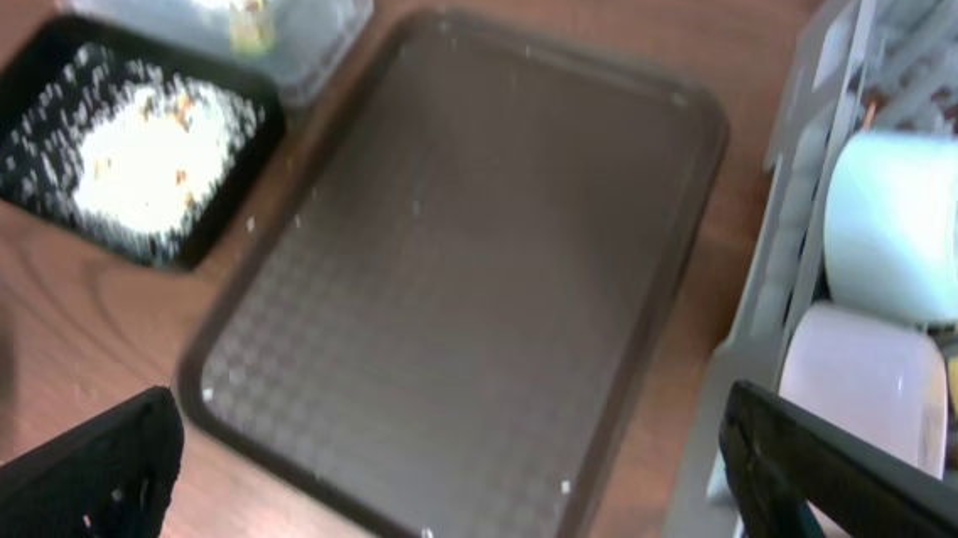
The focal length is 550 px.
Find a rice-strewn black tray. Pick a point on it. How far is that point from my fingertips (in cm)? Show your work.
Where the fingertips would meet: pixel (439, 432), depth ≈ 9.5 cm
Rice-strewn black tray: pixel (83, 58), depth ≈ 53.6 cm
Forward = object depth - fingertip depth = 53.6 - 9.5 = 44.1 cm
Right of the fingertips ≈ -35.3 cm
Down from the fingertips ≈ -20.7 cm
Straight-line distance = √(forward² + right² + down²) = √(44.1² + (-35.3)² + (-20.7)²) = 60.2 cm
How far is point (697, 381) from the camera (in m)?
0.366
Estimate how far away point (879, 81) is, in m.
0.428
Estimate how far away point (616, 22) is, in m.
0.489
